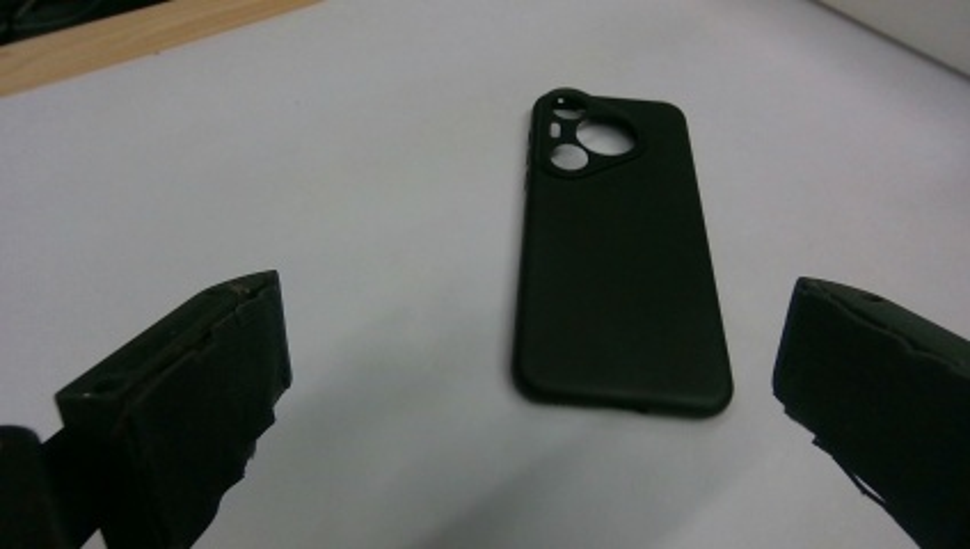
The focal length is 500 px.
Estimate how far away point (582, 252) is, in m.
0.200
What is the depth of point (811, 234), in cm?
22.0
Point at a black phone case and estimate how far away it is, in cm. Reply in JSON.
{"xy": [621, 346], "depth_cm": 17.8}
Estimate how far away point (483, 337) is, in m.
0.189
